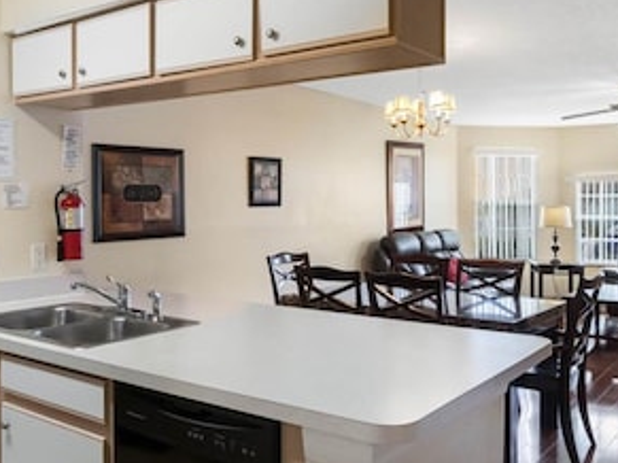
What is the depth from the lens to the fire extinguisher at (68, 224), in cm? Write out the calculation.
Opposite edges: (68, 186), (68, 262)
Actual size across the view ≈ 36.2 cm
Size in the image = 262 − 186 = 76 px
Focal length ≈ 650 px
Distance from the camera = focal length × actual size ÷ size in the image = 650 × 36.2 ÷ 76 = 309.6 cm
